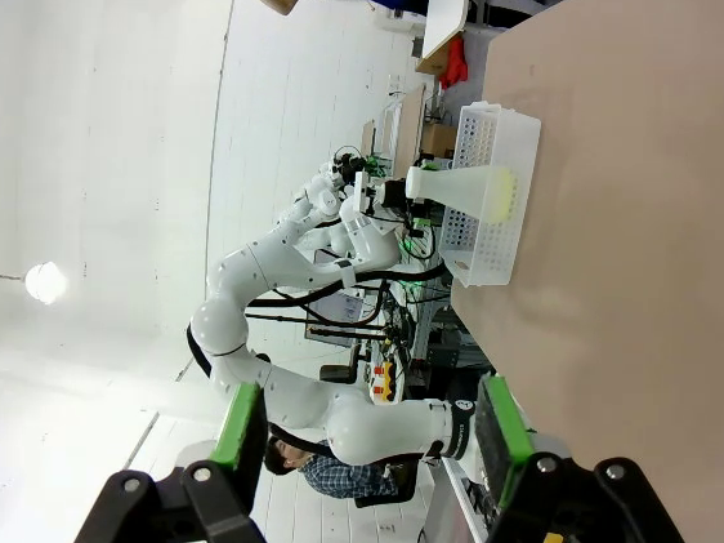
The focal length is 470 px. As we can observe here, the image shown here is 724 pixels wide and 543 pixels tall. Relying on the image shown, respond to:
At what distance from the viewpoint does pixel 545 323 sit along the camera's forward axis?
59.1 centimetres

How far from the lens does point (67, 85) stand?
3.491 meters

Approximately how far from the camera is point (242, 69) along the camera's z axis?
12.229ft

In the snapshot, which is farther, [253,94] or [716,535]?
[253,94]

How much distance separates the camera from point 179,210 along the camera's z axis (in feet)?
13.170

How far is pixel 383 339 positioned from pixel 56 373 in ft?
9.796

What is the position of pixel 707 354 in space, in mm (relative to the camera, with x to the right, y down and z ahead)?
(280, 67, 299)

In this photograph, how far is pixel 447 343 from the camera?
7.190 feet

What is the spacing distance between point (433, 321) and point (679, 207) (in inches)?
69.27

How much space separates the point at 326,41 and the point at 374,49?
434 millimetres

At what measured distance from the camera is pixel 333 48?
3.794 metres

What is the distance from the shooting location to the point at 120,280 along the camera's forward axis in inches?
161.93

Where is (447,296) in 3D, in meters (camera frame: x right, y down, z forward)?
(0.356, 0.102, 1.915)

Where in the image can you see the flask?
(463, 192)

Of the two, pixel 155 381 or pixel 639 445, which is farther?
pixel 155 381

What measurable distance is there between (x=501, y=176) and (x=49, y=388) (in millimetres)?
3905

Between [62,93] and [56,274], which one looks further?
[56,274]

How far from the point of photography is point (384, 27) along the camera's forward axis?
3801mm
